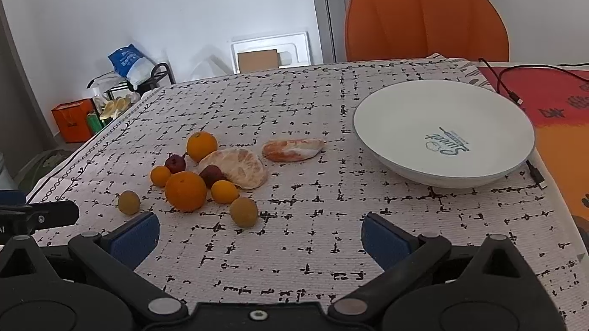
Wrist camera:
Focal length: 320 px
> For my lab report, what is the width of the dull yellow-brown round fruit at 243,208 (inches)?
1.0 inches.
